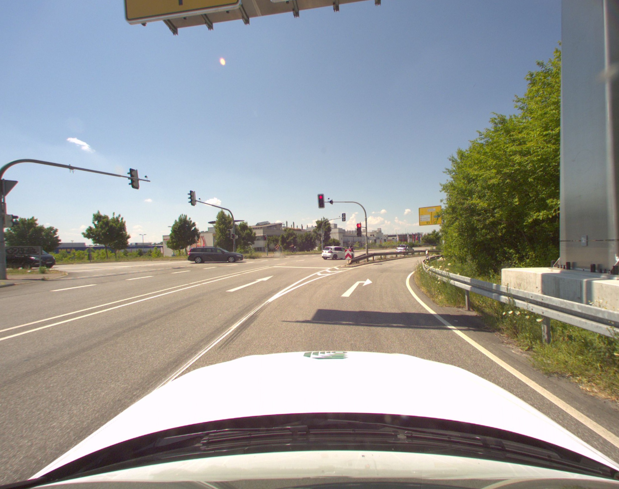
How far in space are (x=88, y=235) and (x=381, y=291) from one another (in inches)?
2039

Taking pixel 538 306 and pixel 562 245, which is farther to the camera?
pixel 562 245

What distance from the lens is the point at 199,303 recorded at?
23.5 ft

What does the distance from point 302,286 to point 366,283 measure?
112 inches

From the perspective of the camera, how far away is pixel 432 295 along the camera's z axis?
798 centimetres

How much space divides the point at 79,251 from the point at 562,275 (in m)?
86.0

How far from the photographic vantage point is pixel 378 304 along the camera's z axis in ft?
23.3

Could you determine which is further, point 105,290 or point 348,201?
point 348,201

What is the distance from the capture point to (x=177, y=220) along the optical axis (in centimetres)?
5145

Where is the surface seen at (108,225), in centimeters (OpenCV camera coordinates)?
(-3431, -322, 4759)

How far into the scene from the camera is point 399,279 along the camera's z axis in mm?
12710

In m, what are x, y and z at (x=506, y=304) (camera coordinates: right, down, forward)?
(3.55, 1.07, 4.66)

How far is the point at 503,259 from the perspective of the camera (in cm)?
1073

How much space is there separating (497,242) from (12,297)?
17092 mm

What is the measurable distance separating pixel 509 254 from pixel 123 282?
1575cm

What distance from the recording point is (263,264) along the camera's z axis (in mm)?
21774

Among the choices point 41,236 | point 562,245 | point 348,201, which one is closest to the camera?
point 562,245

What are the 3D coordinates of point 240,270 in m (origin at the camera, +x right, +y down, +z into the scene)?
(-4.28, 1.59, 16.90)

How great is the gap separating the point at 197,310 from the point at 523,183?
11.6 metres

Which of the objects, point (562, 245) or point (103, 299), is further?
point (103, 299)

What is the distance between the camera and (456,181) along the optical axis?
12.7 m

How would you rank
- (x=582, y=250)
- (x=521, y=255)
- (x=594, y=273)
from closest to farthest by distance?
(x=594, y=273) < (x=582, y=250) < (x=521, y=255)

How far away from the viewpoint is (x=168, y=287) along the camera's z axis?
9.85 m
